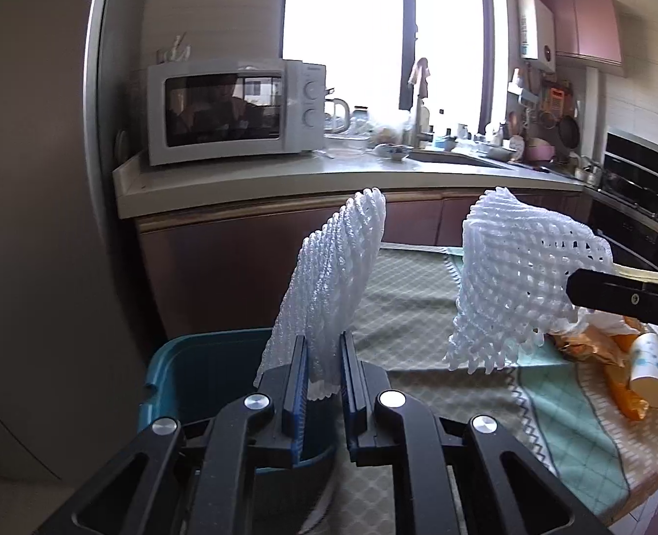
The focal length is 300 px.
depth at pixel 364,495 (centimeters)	16.3
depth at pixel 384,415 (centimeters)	7.3
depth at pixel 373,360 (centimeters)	28.4
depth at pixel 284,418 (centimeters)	7.4
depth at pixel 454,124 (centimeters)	141.3
